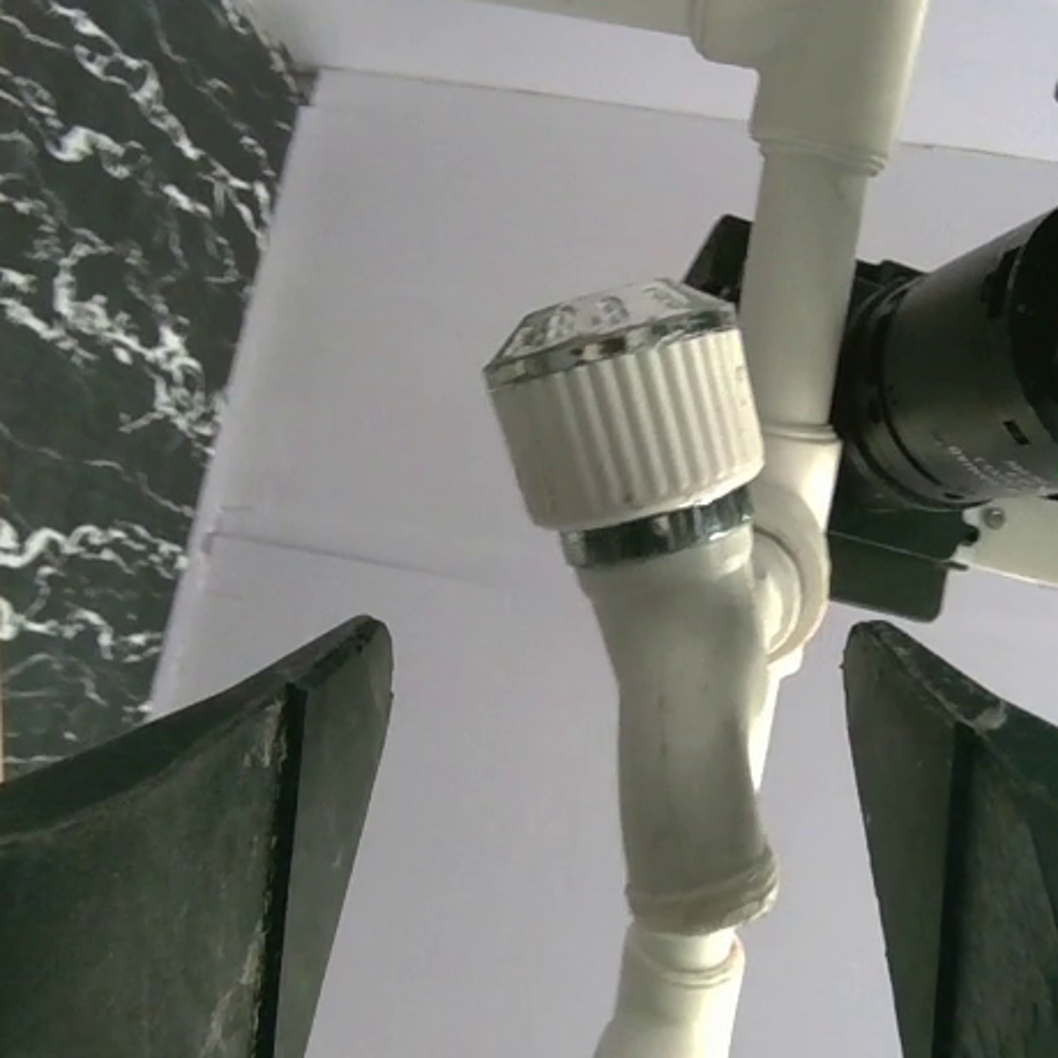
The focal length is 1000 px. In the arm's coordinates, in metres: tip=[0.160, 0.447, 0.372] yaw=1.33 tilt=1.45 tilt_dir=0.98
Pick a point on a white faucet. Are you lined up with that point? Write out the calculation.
White faucet: pixel (664, 531)
Spot straight below the gripper: (613, 633)
Error right in the picture ≈ 0.010 m
Error up in the picture ≈ 0.016 m
Picture right, in the arm's axes = (cos(yaw), sin(yaw)) = (cos(1.33), sin(1.33)) = (0.238, 0.971)
Picture up, in the arm's axes = (-sin(yaw), cos(yaw)) = (-0.971, 0.238)
Move = error right × picture right + error up × picture up = 0.010 × (0.238, 0.971) + 0.016 × (-0.971, 0.238) = (-0.013, 0.014) m
Target = tip + move = (0.160, 0.447) + (-0.013, 0.014) = (0.147, 0.461) m
Distance to move = √((-0.013)² + 0.014²) = 0.019 m
Lined up (within 0.02 m)? 0.019 < 0.02, so yes
